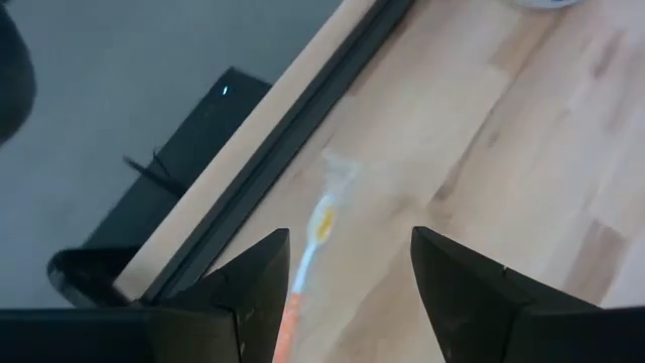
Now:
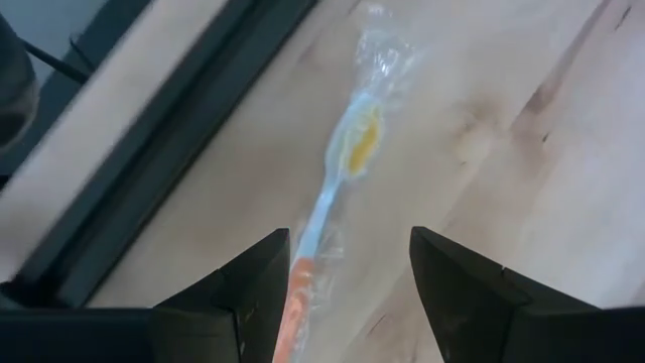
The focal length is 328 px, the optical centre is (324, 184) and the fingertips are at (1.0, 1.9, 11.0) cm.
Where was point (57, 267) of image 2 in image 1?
[159, 297]
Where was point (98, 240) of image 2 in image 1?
[179, 282]
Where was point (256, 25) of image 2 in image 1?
[268, 164]
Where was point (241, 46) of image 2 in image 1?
[260, 175]
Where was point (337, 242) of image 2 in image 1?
[314, 283]
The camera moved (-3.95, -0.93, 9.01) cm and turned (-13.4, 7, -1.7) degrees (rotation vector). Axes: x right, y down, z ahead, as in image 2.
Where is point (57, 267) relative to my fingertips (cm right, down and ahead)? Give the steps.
In image 1: (159, 297)
Lens distortion: small
With the camera's turn undone = (159, 297) rotated by (13.4, -7, 1.7) degrees = (113, 216)
Parallax in x = 113 - 57 = 56 px
Pixels from centre = 113 - 324 = -211 px
Depth = (focal length * move right - pixels from centre * move ahead) / parallax = (328 * (-3.95) - (-211) * 9.01) / 56 = (-1295.6 - (-1901.11)) / 56 = 605.51 / 56 = 10.8 cm
Right of the camera: about -9.0 cm
Down from the camera: about 2.8 cm
From the fingertips = (right, down, depth) - fingertips = (-9.0, 2.8, 10.8) - (1.0, 1.9, 11.0) = (-10.0, 0.9, -0.2) cm
Between the fingers? no
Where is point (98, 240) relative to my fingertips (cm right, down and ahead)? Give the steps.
In image 1: (179, 282)
Lens distortion: small
With the camera's turn undone = (179, 282) rotated by (13.4, -7, 1.7) degrees = (133, 201)
Parallax in y = 201 - 240 = -39 px
Pixels from centre = 201 - 184 = 17 px
Depth = (focal length * move down - pixels from centre * move ahead) / parallax = (328 * (-0.93) - 17 * 9.01) / (-39) = (-305.04 - 153.17) / (-39) = -458.21 / (-39) = 11.7 cm
Right of the camera = (x - centre x) * depth / focal length = (98 - 324) * 11.7 / 328 = -8.1 cm
Down from the camera = (y - centre y) * depth / focal length = (240 - 184) * 11.7 / 328 = 2.0 cm
From the fingertips = (right, down, depth) - fingertips = (-8.1, 2.0, 11.7) - (1.0, 1.9, 11.0) = (-9.1, 0.1, 0.7) cm
Between the fingers? no
